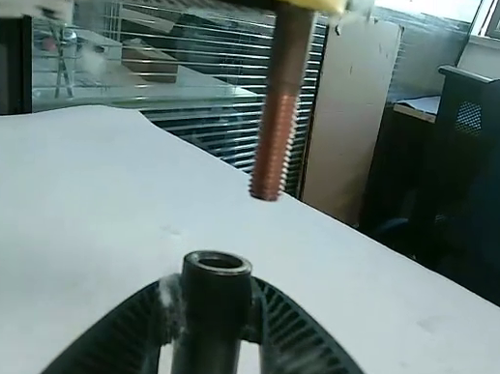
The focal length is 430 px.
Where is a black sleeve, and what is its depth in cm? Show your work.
Pixel: (215, 317)
Edges: (175, 317), (243, 330)
Apparent size = √((243 − 175)² + (330 − 317)²) = 69 px
Physical size ≈ 2.0 cm
Depth = focal length × physical size / apparent size = 430 × 2.0 / 69 = 12.5 cm
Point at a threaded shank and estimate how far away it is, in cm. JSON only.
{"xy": [277, 129], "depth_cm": 11.3}
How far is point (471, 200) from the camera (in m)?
0.532
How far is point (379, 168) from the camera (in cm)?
206.1
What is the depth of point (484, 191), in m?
0.520
